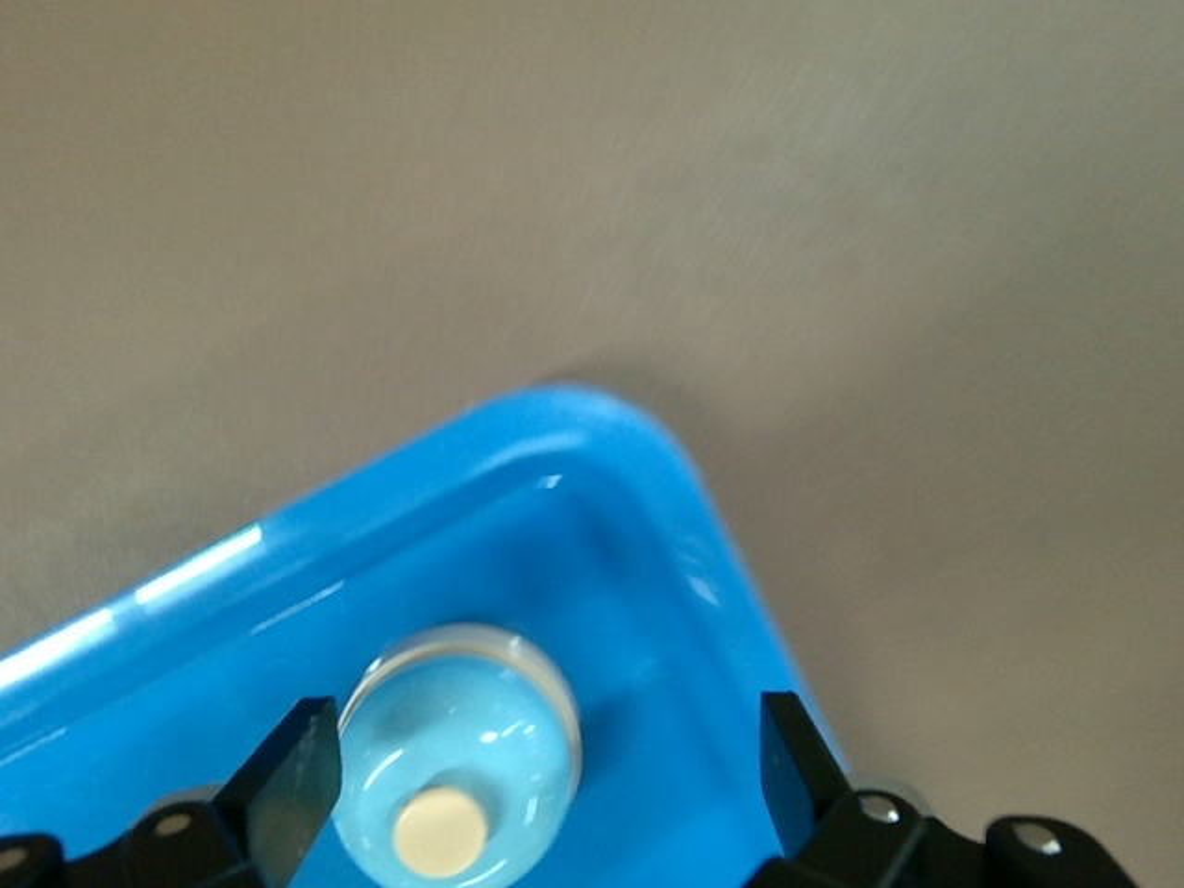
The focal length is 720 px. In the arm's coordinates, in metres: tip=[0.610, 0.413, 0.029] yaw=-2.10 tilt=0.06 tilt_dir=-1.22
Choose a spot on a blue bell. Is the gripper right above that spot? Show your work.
Blue bell: at (454, 766)
Going straight down, the gripper lands at: (550, 677)
Gap right in the image ≈ -0.022 m
Gap up in the image ≈ -0.013 m
Image right, in the arm's axes = (cos(yaw), sin(yaw)) = (cos(-2.10), sin(-2.10)) = (-0.505, -0.863)
Image up, in the arm's axes = (-sin(yaw), cos(yaw)) = (0.863, -0.505)
Move = gap right * image right + gap up * image up = -0.022 * (-0.505, -0.863) + (-0.013) * (0.863, -0.505) = (0.000, 0.026) m
Goal = tip + move = (0.610, 0.413) + (0.000, 0.026) = (0.610, 0.439) m
Length of the move = sqrt(0.000^2 + 0.026^2) = 0.026 m
Lined up (within 0.02 m)? 0.026 >= 0.02, so no
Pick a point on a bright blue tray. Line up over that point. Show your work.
Bright blue tray: at (629, 489)
Going straight down, the gripper lands at: (550, 677)
Gap right in the image ≈ 0.020 m
Gap up in the image ≈ 0.049 m
Image right, in the arm's axes = (cos(yaw), sin(yaw)) = (cos(-2.10), sin(-2.10)) = (-0.505, -0.863)
Image up, in the arm's axes = (-sin(yaw), cos(yaw)) = (0.863, -0.505)
Move = gap right * image right + gap up * image up = 0.020 * (-0.505, -0.863) + 0.049 * (0.863, -0.505) = (0.032, -0.042) m
Goal = tip + move = (0.610, 0.413) + (0.032, -0.042) = (0.642, 0.371) m
Length of the move = sqrt(0.032^2 + (-0.042)^2) = 0.053 m
Lined up before moving (within 0.02 m)? 0.053 >= 0.02, so no
